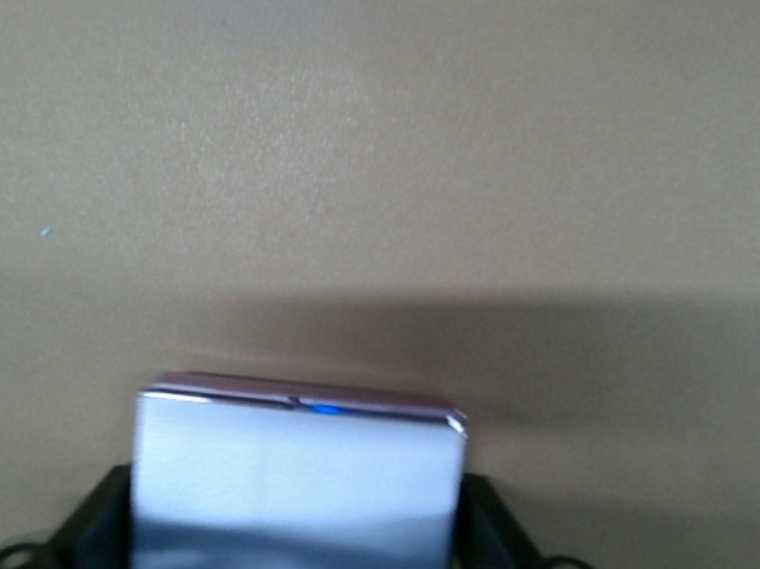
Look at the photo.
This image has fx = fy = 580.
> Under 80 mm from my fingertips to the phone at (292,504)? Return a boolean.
true
